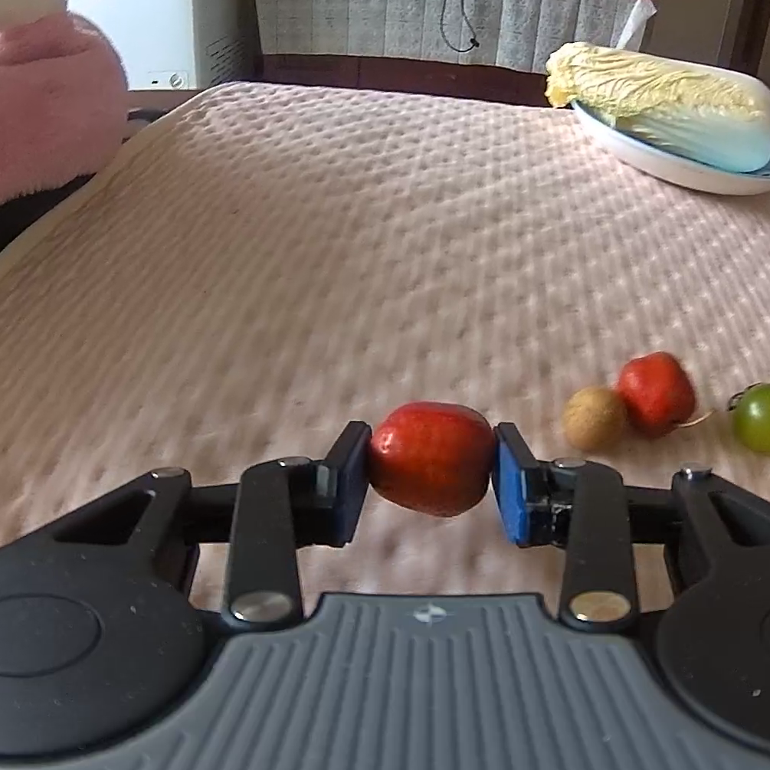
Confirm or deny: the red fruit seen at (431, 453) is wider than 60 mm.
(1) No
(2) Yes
(1) No
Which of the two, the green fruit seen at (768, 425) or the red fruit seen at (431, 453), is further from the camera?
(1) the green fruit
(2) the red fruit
(1) the green fruit
